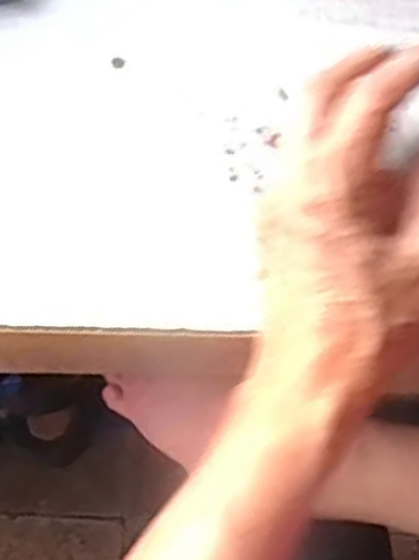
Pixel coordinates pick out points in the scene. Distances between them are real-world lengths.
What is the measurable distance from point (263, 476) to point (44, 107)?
0.217 m

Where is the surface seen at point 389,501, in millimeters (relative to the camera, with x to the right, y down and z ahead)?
(118, 145, 554)

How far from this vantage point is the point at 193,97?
425mm

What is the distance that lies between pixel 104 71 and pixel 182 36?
0.043 metres

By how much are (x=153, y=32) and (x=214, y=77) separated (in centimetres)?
4.0

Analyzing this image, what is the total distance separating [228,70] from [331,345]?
173 mm

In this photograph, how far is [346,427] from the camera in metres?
0.319

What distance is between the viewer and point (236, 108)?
42.4cm

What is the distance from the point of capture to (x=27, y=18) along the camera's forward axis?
43.9cm

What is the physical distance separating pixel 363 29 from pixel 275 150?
0.270 ft

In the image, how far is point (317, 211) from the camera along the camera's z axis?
31.7 centimetres

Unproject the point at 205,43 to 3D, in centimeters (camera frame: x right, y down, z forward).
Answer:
(-0.2, -11.7, 43.7)

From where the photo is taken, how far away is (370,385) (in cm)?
31.9

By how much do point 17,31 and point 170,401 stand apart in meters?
0.280

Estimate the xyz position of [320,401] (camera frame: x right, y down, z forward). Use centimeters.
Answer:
(4.2, 4.6, 31.9)

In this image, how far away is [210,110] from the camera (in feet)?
1.389

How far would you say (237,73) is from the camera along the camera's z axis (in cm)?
43.0

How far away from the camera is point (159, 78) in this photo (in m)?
0.428
